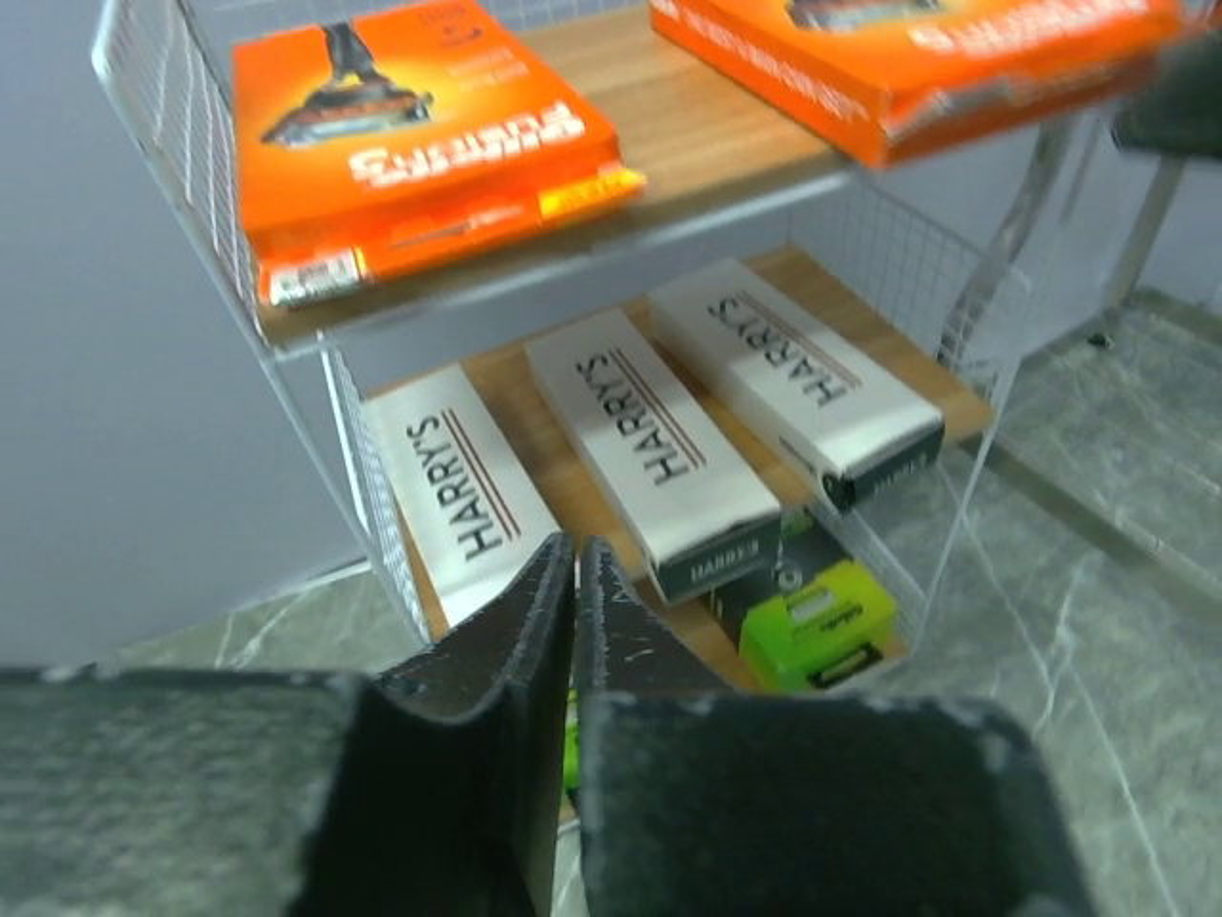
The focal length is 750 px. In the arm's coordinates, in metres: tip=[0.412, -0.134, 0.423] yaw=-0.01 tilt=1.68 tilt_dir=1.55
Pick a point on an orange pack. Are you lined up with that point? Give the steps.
Orange pack: at (409, 142)
Going straight down, the gripper lands: below the image
Gap right in the image ≈ -0.047 m
Gap up in the image ≈ 0.118 m
Image right, in the arm's axes = (cos(yaw), sin(yaw)) = (cos(-0.01), sin(-0.01)) = (1.000, -0.010)
Image up, in the arm's axes = (-sin(yaw), cos(yaw)) = (0.010, 1.000)
Move = gap right * image right + gap up * image up = -0.047 * (1.000, -0.010) + 0.118 * (0.010, 1.000) = (-0.046, 0.118) m
Target = tip + move = (0.412, -0.134) + (-0.046, 0.118) = (0.366, -0.016) m
Length of the move = sqrt((-0.046)^2 + 0.118^2) = 0.127 m
Lined up (within 0.02 m)? 0.127 >= 0.02, so no
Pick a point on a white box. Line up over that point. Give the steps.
White box: at (701, 520)
Going straight down, the gripper lands: below the image
Gap right in the image ≈ 0.030 m
Gap up in the image ≈ 0.105 m
Image right, in the arm's axes = (cos(yaw), sin(yaw)) = (cos(-0.01), sin(-0.01)) = (1.000, -0.010)
Image up, in the arm's axes = (-sin(yaw), cos(yaw)) = (0.010, 1.000)
Move = gap right * image right + gap up * image up = 0.030 * (1.000, -0.010) + 0.105 * (0.010, 1.000) = (0.031, 0.105) m
Target = tip + move = (0.412, -0.134) + (0.031, 0.105) = (0.443, -0.029) m
Length of the move = sqrt(0.031^2 + 0.105^2) = 0.109 m
Lined up already (within 0.02 m)? 0.109 >= 0.02, so no
